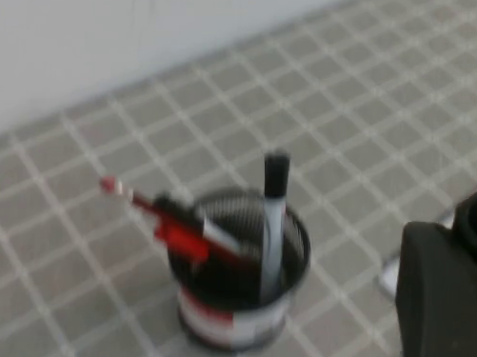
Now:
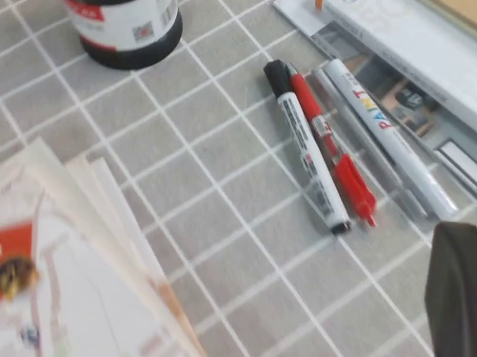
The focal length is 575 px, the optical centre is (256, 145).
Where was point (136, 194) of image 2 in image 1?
out of view
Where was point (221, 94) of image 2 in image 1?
out of view
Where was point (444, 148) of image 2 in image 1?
out of view
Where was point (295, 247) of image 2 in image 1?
out of view
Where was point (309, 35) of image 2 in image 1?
hidden
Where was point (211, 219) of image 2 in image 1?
out of view
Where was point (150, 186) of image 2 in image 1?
out of view
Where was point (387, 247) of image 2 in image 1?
out of view
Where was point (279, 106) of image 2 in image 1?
out of view
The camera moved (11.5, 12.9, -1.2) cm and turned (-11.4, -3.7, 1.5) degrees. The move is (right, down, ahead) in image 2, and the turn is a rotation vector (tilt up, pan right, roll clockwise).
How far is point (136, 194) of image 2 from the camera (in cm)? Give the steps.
In image 1: out of view, so can't triangulate
Depth ≈ 41.2 cm
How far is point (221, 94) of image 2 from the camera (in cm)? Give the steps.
In image 1: out of view, so can't triangulate
Depth ≈ 44.8 cm
